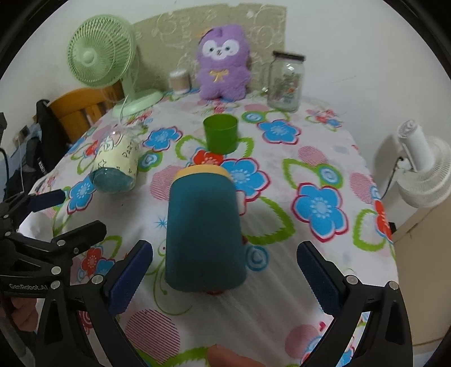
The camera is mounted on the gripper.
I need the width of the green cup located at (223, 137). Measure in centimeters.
approximately 5 centimeters

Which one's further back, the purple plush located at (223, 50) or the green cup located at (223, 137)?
the purple plush

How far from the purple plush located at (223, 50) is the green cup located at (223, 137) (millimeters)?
approximately 276 millimeters

